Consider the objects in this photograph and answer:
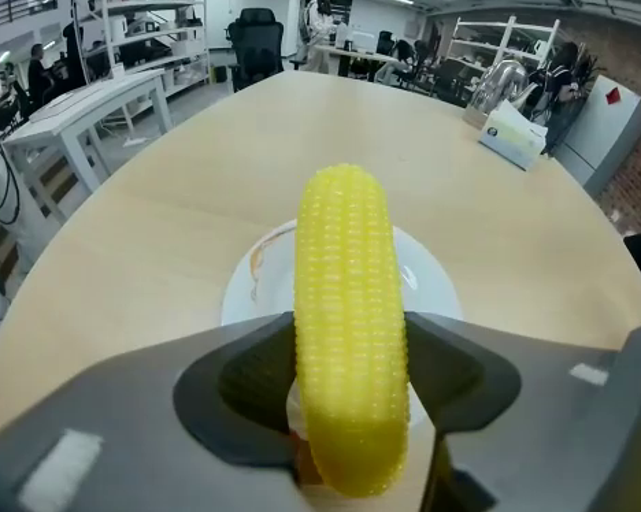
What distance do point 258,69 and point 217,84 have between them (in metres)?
2.230

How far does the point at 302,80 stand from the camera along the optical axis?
470 mm

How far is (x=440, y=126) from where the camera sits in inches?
13.92

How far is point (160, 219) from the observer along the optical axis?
173 millimetres

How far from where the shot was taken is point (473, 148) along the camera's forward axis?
0.310 m

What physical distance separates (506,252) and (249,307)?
24.6cm

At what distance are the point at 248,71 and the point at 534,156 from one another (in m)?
2.206

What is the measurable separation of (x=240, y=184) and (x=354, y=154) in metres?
0.152

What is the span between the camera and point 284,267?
149 mm

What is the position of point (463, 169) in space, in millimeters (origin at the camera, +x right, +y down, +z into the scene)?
(225, -131, 259)

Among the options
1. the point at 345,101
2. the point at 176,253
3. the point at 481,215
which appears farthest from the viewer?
the point at 345,101

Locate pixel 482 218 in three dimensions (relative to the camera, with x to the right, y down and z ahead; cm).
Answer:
(19.2, -3.8, 19.9)

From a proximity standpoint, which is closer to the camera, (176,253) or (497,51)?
(176,253)

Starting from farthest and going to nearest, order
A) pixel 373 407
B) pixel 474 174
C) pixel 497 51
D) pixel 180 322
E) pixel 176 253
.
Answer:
pixel 497 51
pixel 474 174
pixel 176 253
pixel 180 322
pixel 373 407

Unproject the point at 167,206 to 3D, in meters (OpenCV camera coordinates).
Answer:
(-0.154, -0.043, 0.183)

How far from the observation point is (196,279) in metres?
0.145

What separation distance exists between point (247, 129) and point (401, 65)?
419.3 centimetres

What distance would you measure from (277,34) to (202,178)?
218.3 cm

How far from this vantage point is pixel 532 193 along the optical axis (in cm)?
24.3

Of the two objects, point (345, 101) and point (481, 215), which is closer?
point (481, 215)

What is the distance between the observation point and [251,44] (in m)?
1.220

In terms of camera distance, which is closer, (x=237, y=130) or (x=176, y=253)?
(x=176, y=253)

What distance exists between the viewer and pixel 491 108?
13.08 inches
